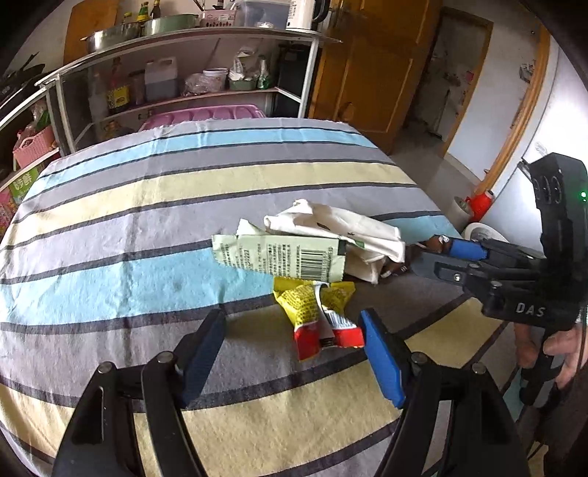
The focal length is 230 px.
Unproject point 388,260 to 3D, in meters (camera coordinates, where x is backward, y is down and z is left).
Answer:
(-0.152, 0.006, -0.070)

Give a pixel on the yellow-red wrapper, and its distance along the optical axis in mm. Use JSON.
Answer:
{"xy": [316, 316], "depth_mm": 108}

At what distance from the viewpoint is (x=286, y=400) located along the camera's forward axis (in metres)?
0.10

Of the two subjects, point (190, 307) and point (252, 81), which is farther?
point (252, 81)

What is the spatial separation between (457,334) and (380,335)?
0.11 m

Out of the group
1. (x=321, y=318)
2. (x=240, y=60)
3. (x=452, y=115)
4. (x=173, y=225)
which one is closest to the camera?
(x=321, y=318)

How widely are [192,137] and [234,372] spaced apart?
282 mm

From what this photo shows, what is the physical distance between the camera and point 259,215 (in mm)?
178

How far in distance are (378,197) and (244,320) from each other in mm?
182

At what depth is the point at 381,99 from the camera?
1.07m

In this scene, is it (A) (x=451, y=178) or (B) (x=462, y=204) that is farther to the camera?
(A) (x=451, y=178)

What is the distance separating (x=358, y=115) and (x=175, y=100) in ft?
3.26

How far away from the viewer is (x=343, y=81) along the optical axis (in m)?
0.90

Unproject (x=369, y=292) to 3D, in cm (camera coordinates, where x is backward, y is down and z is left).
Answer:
(-14.8, 2.8, -5.4)

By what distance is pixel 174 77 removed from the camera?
687 mm

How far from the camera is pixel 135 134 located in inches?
9.89

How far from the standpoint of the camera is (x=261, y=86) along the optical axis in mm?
921

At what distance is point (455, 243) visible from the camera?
161mm
